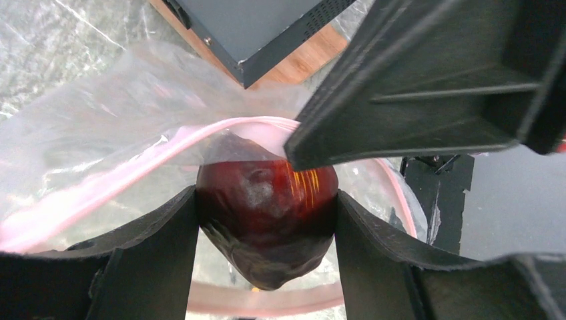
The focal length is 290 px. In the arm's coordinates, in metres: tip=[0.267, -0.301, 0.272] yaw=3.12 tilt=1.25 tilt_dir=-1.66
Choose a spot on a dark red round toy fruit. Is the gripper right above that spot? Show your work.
Dark red round toy fruit: pixel (265, 205)
Where the gripper would land: (270, 195)
Offset right in the image ≈ -0.007 m
Offset up in the image ≈ -0.011 m
Image right, in the arm's axes = (cos(yaw), sin(yaw)) = (cos(3.12), sin(3.12)) = (-1.000, 0.022)
Image up, in the arm's axes = (-sin(yaw), cos(yaw)) = (-0.022, -1.000)
Move = offset right × image right + offset up × image up = -0.007 × (-1.000, 0.022) + (-0.011) × (-0.022, -1.000) = (0.007, 0.011) m
New position = tip + move = (0.267, -0.301) + (0.007, 0.011) = (0.274, -0.290) m
Distance to move = √(0.007² + 0.011²) = 0.013 m
Lined up (within 0.02 m)? 0.013 < 0.02, so yes
